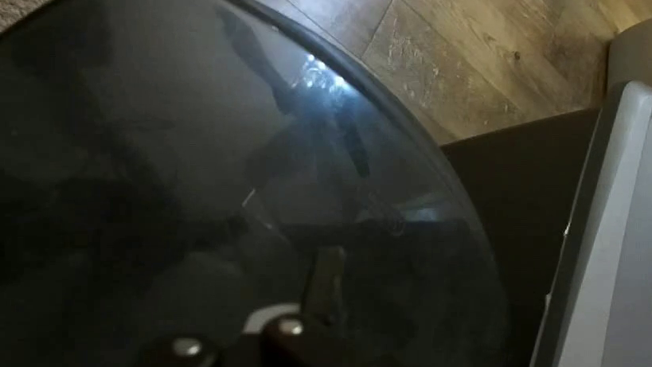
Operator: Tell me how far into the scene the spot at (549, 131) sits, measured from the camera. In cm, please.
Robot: 58.6 cm
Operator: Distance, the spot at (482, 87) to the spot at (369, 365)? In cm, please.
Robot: 116.6 cm
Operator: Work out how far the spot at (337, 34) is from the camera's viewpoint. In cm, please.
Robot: 103.9 cm
